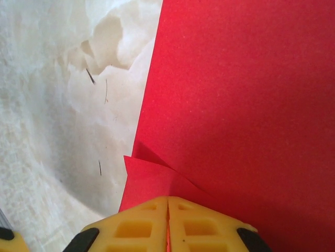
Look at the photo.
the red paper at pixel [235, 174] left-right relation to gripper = right
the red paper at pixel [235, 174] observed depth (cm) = 7.0
